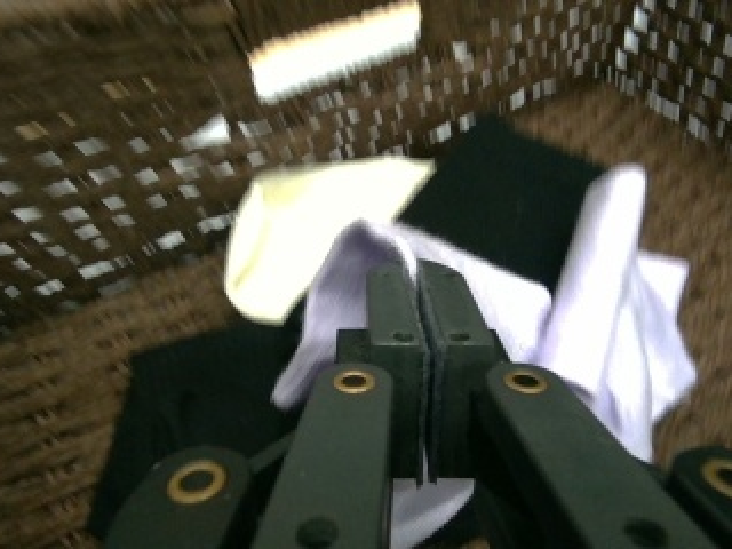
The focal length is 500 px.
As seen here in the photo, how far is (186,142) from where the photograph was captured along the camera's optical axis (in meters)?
0.182

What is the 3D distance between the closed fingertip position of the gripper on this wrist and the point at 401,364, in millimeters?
34

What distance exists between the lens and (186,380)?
171 mm

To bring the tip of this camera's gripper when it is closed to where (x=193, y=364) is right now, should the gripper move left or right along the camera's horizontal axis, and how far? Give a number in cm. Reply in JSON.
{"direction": "left", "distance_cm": 6.9}

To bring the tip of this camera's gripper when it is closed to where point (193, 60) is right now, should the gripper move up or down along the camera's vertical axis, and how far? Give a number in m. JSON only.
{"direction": "up", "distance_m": 0.078}

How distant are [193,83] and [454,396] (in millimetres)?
142

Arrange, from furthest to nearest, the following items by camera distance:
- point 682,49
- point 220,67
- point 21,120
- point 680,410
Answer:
point 682,49
point 680,410
point 220,67
point 21,120

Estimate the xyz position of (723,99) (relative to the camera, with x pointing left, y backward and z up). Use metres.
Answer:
(-0.182, -0.253, 0.089)

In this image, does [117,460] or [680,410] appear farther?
[680,410]

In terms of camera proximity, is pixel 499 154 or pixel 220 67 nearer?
pixel 220 67

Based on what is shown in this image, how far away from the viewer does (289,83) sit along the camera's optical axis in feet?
0.618

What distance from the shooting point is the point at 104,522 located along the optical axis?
0.158 meters

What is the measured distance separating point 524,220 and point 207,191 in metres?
0.128

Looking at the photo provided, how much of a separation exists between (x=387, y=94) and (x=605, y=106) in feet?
0.483

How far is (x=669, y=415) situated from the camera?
7.48 inches

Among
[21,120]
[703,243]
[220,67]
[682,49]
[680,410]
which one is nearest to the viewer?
[21,120]

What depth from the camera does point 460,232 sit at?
0.644 feet

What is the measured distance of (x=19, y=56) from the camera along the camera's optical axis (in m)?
0.136

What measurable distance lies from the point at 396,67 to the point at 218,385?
0.147m

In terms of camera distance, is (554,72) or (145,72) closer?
(145,72)

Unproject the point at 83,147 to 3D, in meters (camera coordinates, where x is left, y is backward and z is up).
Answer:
(0.094, -0.163, 0.042)

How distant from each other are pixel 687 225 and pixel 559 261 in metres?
0.099

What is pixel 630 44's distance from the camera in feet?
0.921

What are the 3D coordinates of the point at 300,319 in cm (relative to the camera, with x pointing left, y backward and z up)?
(2.3, -17.7, -1.6)

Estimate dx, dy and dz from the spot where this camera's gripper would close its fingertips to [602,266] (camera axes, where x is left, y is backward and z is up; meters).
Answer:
(-0.067, -0.044, 0.010)

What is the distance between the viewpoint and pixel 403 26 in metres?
0.199

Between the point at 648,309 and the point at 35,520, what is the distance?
219 millimetres
